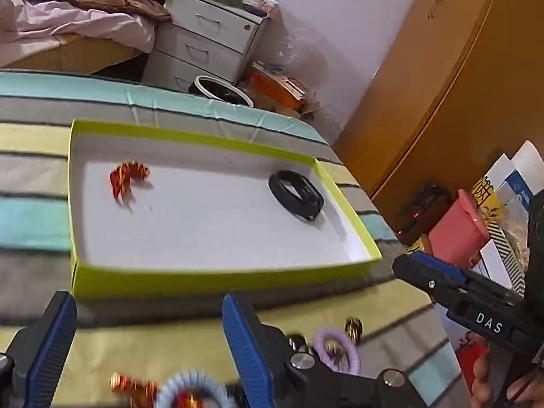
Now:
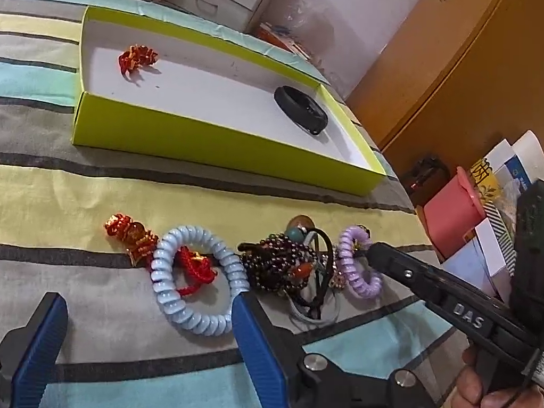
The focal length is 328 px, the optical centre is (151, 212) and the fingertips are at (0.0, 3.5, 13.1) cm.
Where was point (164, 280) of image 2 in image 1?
out of view
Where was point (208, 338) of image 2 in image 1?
out of view
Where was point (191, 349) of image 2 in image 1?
out of view
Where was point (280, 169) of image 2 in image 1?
[274, 283]
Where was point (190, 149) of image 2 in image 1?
[184, 291]
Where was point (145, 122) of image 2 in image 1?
[139, 281]
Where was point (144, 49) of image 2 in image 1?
[135, 165]
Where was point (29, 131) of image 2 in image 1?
[31, 287]
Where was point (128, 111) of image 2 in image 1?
[121, 278]
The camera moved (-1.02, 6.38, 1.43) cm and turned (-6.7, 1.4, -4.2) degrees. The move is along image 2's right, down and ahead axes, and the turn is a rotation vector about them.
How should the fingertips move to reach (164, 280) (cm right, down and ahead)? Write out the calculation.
In image 1: out of view, so can't triangulate
Depth by eye ≈ 13.7 cm
Right of the camera = (x − centre x) × depth / focal length = (164 − 151) × 13.7 / 328 = 0.5 cm
Down from the camera = (y − centre y) × depth / focal length = (280 − 212) × 13.7 / 328 = 2.8 cm
Offset = (right, down, depth) − fingertips = (0.5, 2.8, 13.7) − (0.0, 3.5, 13.1) = (0.5, -0.7, 0.6) cm
Between the fingers? maybe
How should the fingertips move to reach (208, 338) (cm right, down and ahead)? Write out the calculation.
In image 1: out of view, so can't triangulate
Depth by eye ≈ 13.8 cm
Right of the camera ≈ 2.6 cm
Down from the camera ≈ 5.6 cm
Offset = (right, down, depth) − fingertips = (2.6, 5.6, 13.8) − (0.0, 3.5, 13.1) = (2.6, 2.1, 0.7) cm
Between the fingers? no
